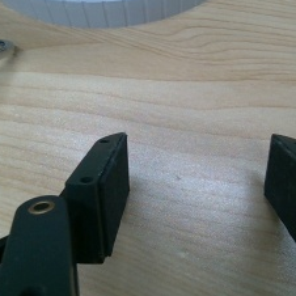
Looking through the camera, the spot at pixel (202, 124) is about 121 mm away.
From the lens, the spot at pixel (41, 127) is about 126 mm away.
From the viewpoint of this photo, the spot at pixel (68, 12) is 150 mm away.
The distance from the camera to the spot at pixel (270, 272) is 91 mm.
The segment joining the spot at pixel (202, 124) and the spot at pixel (68, 12) has a length of 93 mm.
The distance from the spot at pixel (270, 272) to the spot at pixel (41, 127) is 106 mm.
The straight-line distance between the spot at pixel (199, 153) and the spot at pixel (64, 54) is 86 mm.
